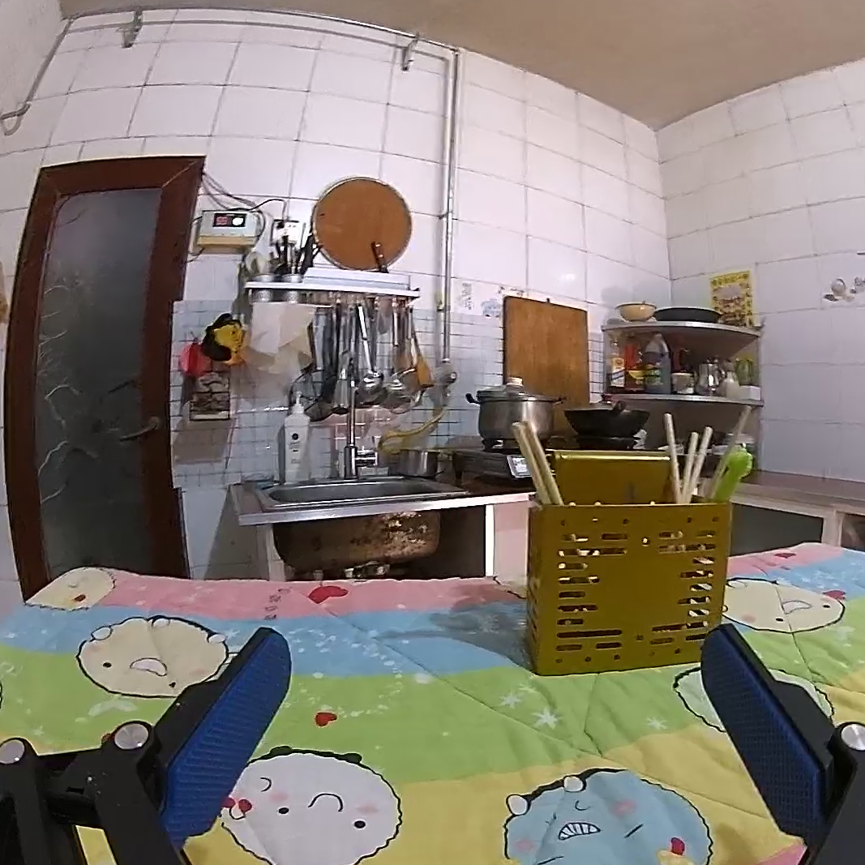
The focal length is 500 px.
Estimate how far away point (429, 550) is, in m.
1.315
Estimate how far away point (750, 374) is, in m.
2.038
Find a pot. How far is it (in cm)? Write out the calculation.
Position in the image: (603, 420)
Opposite edges: (569, 422), (648, 418)
Span in pixels = √((648 − 569)² + (422 − 418)²) = 79 px
Actual span ≈ 29.1 cm
Distance from the camera = focal length × actual span / span in pixels = 500 × 29.1 / 79 = 184.2 cm
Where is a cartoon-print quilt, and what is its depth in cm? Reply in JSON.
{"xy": [450, 837], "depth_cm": 19.0}
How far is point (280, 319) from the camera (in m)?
1.325
